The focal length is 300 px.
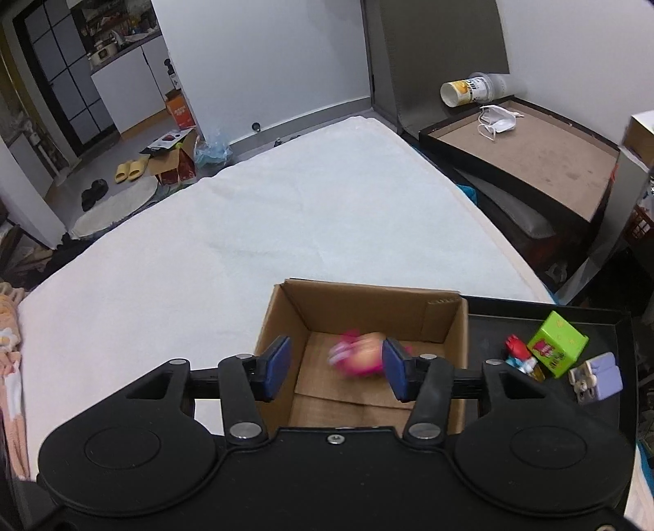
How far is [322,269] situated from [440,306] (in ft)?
0.580

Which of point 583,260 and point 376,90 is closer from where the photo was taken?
point 583,260

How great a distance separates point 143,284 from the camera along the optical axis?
1.324 feet

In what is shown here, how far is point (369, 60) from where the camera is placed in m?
1.280

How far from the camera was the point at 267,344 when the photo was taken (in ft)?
0.740

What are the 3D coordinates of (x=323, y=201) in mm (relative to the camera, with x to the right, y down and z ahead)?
(-20, -99, 437)

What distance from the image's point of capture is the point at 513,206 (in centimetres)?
40.2

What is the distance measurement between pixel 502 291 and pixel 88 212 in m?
2.030

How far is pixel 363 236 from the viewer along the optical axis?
0.387 m

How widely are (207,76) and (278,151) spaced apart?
937 millimetres

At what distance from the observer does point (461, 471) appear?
43 millimetres

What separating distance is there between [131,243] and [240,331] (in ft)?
1.047

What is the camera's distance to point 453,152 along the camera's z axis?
463 millimetres

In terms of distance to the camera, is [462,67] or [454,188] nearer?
[454,188]

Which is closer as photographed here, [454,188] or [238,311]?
[238,311]

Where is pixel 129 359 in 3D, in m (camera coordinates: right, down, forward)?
(-0.282, 0.123, 0.332)

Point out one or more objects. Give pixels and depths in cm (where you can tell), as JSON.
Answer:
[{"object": "open cardboard box", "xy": [446, 319], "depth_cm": 23.3}, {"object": "lilac block", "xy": [599, 378]}, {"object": "face mask", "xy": [497, 119], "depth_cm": 54.3}, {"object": "shallow brown tray", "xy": [531, 143], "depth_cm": 50.4}, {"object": "green cube", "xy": [558, 343], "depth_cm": 21.7}, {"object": "black tray", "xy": [605, 323]}]

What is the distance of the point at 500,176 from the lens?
0.410 meters
